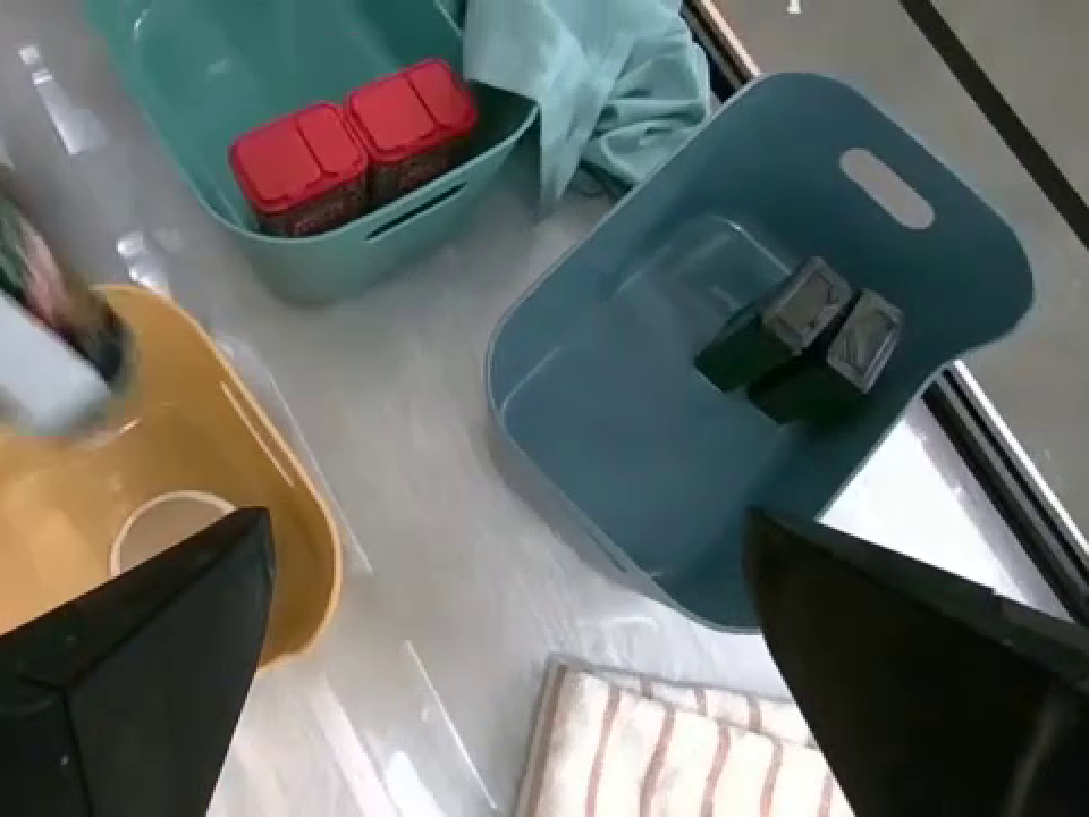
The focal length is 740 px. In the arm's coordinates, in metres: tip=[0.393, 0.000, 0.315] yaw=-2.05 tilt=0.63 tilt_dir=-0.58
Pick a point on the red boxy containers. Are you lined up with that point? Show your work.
Red boxy containers: pixel (350, 139)
Going straight down, the gripper lands at: (418, 594)
Gap right in the image ≈ -0.042 m
Gap up in the image ≈ 0.230 m
Image right, in the arm's axes = (cos(yaw), sin(yaw)) = (cos(-2.05), sin(-2.05)) = (-0.461, -0.887)
Image up, in the arm's axes = (-sin(yaw), cos(yaw)) = (0.887, -0.461)
Move = gap right · image right + gap up · image up = -0.042 · (-0.461, -0.887) + 0.230 · (0.887, -0.461) = (0.223, -0.069) m
New position = tip + move = (0.393, 0.000) + (0.223, -0.069) = (0.616, -0.069) m
Length of the move = √(0.223² + (-0.069)²) = 0.233 m
Lined up (within 0.02 m)? 0.233 ≥ 0.02, so no
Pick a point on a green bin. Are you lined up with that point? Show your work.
Green bin: pixel (307, 248)
Going straight down, the gripper lands at: (418, 594)
Gap right in the image ≈ -0.058 m
Gap up in the image ≈ 0.153 m
Image right, in the arm's axes = (cos(yaw), sin(yaw)) = (cos(-2.05), sin(-2.05)) = (-0.461, -0.887)
Image up, in the arm's axes = (-sin(yaw), cos(yaw)) = (0.887, -0.461)
Move = gap right · image right + gap up · image up = -0.058 · (-0.461, -0.887) + 0.153 · (0.887, -0.461) = (0.162, -0.019) m
New position = tip + move = (0.393, 0.000) + (0.162, -0.019) = (0.555, -0.019) m
Length of the move = √(0.162² + (-0.019)²) = 0.163 m
Lined up (within 0.02 m)? 0.163 ≥ 0.02, so no
